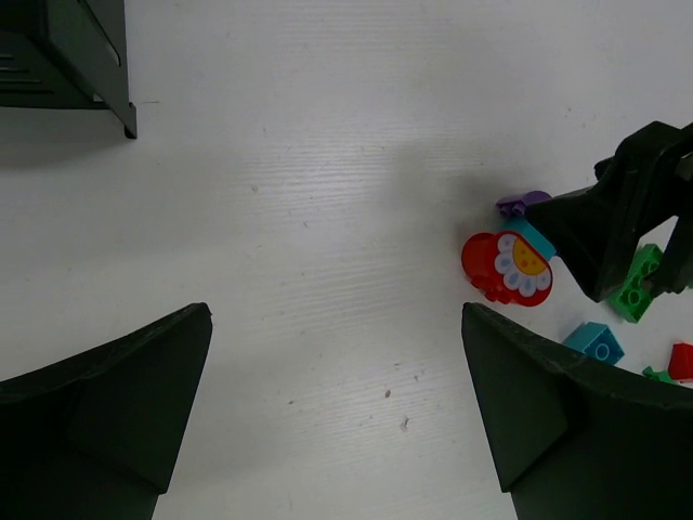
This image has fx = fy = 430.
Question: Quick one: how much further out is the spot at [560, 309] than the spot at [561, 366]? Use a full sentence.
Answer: Measured from the camera, the spot at [560, 309] sits behind the spot at [561, 366] by 0.262 metres.

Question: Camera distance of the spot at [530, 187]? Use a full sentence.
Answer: The spot at [530, 187] has a depth from the camera of 0.337 metres.

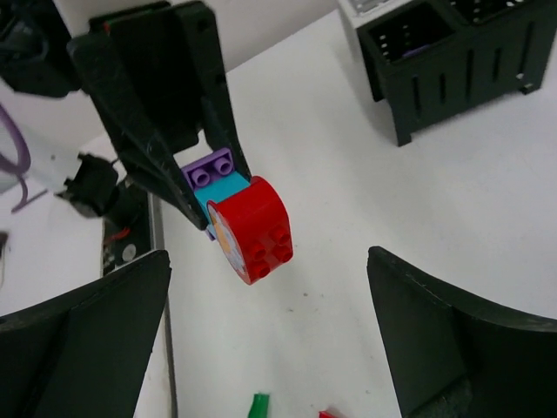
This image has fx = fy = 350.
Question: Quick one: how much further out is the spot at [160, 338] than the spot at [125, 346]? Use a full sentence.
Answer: Measured from the camera, the spot at [160, 338] sits behind the spot at [125, 346] by 0.389 metres.

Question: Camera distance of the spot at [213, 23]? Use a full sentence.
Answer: The spot at [213, 23] has a depth from the camera of 0.204 metres.

